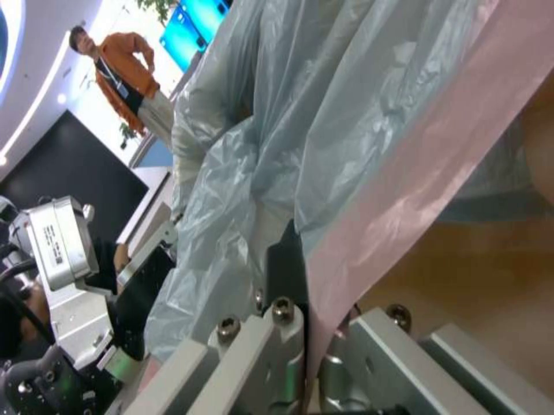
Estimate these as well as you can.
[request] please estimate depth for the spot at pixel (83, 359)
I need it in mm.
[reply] 153
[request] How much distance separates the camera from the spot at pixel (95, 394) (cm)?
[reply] 15.9
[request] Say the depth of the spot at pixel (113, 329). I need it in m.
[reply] 0.162
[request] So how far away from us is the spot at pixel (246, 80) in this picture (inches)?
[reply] 6.8
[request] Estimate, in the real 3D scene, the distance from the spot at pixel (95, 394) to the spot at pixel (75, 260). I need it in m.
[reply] 0.059
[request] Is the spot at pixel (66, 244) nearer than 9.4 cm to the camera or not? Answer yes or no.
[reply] no
